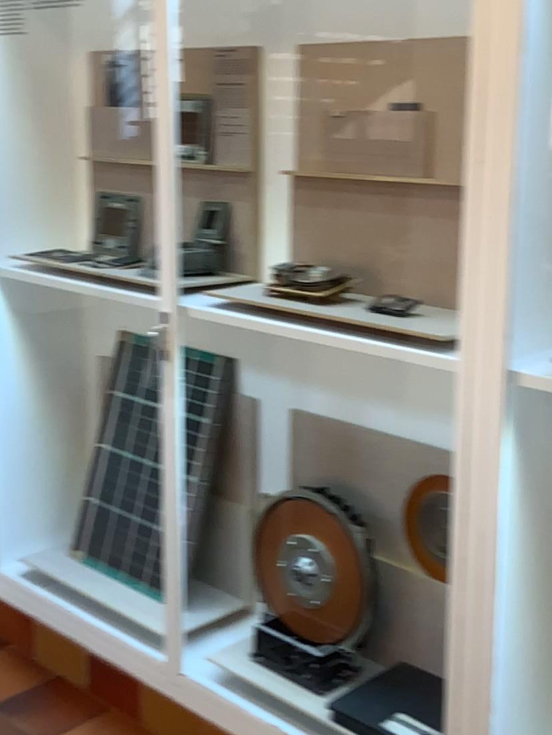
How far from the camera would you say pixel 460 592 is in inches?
81.4

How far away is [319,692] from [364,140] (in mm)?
1337

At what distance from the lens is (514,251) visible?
1.90 metres

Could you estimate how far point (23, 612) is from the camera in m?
3.29

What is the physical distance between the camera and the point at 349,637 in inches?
108

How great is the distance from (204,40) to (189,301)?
0.78 metres

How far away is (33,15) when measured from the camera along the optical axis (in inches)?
125

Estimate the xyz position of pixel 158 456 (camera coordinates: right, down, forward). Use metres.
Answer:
(-0.29, 0.22, 2.66)

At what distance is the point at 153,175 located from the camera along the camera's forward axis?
96.8 inches

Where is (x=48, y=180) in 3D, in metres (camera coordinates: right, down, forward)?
(-0.71, -0.58, 3.32)

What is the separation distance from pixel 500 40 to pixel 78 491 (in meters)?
2.25

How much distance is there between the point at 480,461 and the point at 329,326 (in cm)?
49

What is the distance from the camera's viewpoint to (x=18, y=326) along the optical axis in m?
3.34

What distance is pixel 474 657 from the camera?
2108 mm

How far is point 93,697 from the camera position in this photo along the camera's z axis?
298cm

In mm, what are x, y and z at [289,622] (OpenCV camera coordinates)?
(34, 642, 2732)
